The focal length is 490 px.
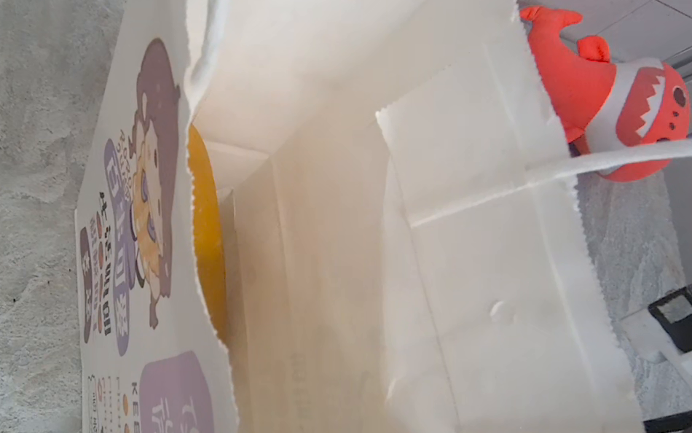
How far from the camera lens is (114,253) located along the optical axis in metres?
0.170

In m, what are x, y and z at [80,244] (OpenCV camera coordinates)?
(-0.179, 0.017, 0.299)

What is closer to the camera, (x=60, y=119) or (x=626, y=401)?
(x=626, y=401)

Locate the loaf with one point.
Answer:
(206,227)

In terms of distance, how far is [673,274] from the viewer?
31.79 inches

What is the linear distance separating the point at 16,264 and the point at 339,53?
0.246 metres

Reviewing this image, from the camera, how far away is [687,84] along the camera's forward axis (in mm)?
935

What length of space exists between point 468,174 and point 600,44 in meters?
0.618

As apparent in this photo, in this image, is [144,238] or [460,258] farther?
[460,258]

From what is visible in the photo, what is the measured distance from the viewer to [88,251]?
0.262m

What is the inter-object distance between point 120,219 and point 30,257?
0.636 ft

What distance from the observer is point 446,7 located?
0.194 m

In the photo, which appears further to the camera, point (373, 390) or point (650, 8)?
point (650, 8)

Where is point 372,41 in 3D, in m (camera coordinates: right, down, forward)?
(0.008, -0.066, 0.216)

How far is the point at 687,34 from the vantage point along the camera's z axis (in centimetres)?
87.2

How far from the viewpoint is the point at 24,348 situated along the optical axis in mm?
277

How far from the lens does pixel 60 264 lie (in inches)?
12.03

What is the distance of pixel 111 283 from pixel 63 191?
188 millimetres
